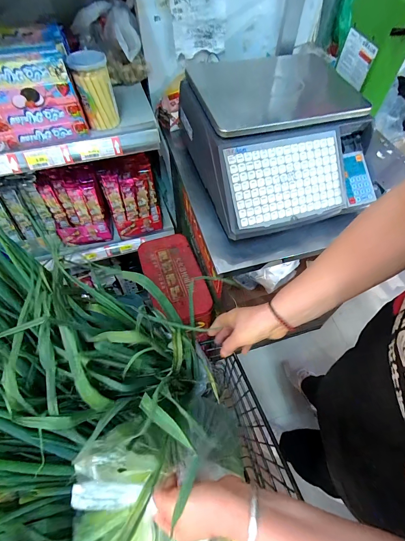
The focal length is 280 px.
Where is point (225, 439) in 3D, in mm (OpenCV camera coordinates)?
(41, 291, 464)

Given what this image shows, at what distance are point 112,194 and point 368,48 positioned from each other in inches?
28.50

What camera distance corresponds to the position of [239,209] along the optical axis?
55.4cm

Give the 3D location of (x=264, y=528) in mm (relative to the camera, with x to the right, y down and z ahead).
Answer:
(61, 252, 257)

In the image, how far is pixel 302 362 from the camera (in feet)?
3.720

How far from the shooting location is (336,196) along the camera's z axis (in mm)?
592

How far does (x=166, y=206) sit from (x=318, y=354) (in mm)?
863

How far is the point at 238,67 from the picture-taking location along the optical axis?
0.711m

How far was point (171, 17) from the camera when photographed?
2.343ft

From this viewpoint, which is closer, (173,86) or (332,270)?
(332,270)

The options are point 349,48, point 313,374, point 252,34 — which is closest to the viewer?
point 349,48

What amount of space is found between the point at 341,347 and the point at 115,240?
97.1cm

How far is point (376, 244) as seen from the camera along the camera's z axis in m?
0.336

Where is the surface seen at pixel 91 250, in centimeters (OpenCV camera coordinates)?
(-36.5, -6.4, 95.0)

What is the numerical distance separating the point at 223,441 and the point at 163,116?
79.6cm

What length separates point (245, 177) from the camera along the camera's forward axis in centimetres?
55.1

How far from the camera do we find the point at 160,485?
322 millimetres

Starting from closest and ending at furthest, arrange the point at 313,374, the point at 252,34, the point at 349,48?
1. the point at 349,48
2. the point at 252,34
3. the point at 313,374

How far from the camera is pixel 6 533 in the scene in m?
0.338

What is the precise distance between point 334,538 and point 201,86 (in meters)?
0.814

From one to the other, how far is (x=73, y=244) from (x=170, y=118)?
48.9 centimetres

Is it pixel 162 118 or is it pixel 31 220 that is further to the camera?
pixel 31 220

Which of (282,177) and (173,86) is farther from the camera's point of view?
(173,86)
